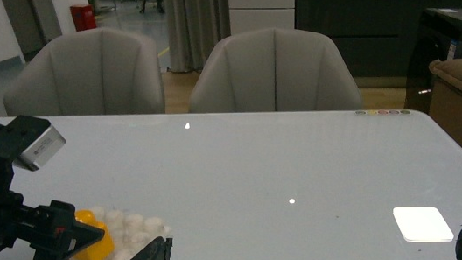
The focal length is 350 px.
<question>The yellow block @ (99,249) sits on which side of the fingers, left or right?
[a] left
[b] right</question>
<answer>a</answer>
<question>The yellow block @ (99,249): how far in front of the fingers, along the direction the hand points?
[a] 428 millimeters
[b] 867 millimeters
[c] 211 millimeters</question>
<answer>c</answer>
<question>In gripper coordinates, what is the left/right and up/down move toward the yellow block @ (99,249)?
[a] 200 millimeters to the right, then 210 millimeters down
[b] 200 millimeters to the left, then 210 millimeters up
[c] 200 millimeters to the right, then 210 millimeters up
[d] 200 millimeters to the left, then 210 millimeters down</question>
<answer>d</answer>
